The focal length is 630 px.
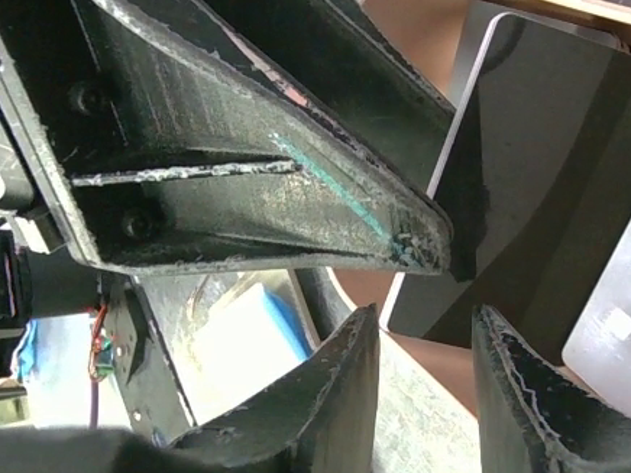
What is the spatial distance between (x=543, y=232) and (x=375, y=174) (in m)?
0.043

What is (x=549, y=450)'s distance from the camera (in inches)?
2.42

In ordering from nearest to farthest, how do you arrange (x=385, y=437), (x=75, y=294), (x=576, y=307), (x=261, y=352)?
(x=576, y=307), (x=385, y=437), (x=261, y=352), (x=75, y=294)

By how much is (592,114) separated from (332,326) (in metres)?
0.181

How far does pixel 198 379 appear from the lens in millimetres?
436

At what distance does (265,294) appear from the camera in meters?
0.286

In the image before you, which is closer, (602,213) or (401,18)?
(602,213)

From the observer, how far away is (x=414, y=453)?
0.240 metres

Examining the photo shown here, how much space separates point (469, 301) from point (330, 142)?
50mm

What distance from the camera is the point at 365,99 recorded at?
150mm

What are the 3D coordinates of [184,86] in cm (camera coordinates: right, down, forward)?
(-2.5, -3.0, 13.2)

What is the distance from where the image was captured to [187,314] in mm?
446

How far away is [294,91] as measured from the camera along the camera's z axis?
0.409 ft

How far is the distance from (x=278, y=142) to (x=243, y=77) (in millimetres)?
14

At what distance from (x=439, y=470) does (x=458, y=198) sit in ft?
0.447

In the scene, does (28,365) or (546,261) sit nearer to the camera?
(546,261)

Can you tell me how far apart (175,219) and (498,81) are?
80 millimetres

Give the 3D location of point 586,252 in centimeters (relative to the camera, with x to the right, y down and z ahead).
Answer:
(6.4, 0.4, 14.0)

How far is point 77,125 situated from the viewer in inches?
5.50

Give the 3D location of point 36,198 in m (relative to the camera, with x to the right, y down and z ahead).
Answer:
(-0.061, -0.008, 0.153)

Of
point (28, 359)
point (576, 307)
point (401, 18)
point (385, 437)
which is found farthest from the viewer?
point (28, 359)

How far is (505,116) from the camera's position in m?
0.124

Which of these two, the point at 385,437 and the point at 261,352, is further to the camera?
the point at 261,352
